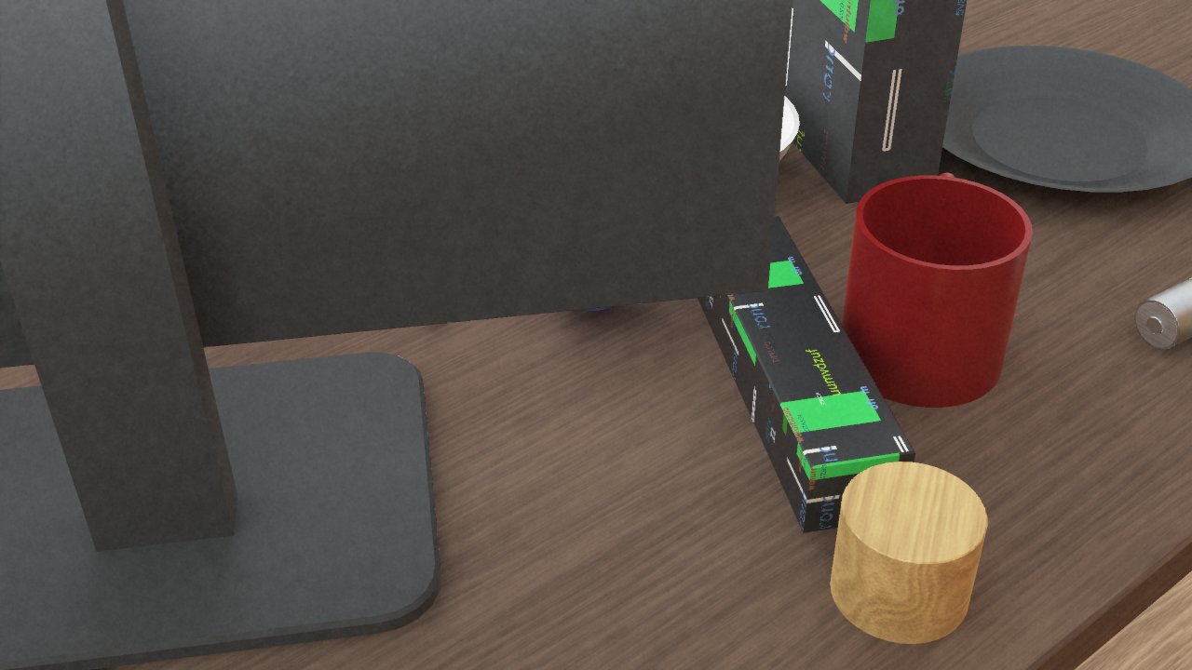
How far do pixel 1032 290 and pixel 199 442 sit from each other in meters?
0.426

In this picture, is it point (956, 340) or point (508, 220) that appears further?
point (956, 340)

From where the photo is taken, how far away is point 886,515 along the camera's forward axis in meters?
0.522

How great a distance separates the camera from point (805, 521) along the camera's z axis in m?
0.573

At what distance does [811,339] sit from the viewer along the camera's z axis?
620mm

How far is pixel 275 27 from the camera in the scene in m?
0.464

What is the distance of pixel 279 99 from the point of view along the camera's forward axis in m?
0.480

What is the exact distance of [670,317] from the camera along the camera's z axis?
0.698 metres

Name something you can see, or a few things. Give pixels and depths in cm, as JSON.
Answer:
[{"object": "mug", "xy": [932, 307], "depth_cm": 60.7}, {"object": "plate", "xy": [1070, 119], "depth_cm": 84.9}]

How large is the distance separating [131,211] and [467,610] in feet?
0.660

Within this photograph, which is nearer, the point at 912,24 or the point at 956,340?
the point at 956,340

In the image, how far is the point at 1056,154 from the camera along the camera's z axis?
0.816 m

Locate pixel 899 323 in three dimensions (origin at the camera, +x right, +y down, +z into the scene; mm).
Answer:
(136, -5, 619)

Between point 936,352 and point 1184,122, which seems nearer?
point 936,352

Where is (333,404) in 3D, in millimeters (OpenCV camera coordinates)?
(-120, 32, 631)

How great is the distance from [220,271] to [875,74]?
38.0 cm

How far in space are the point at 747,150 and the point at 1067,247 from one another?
29.8cm

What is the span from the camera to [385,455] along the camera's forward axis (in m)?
0.603
